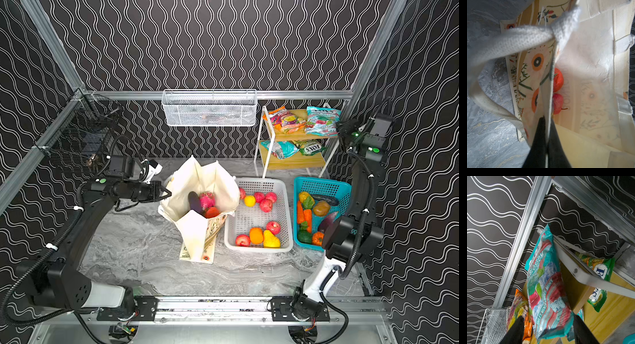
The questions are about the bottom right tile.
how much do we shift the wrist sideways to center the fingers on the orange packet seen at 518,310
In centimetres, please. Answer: Close to 6.6 centimetres left.
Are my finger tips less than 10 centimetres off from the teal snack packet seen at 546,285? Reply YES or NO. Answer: YES
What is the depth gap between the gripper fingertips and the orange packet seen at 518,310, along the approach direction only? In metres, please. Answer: Around 0.099 metres to go.
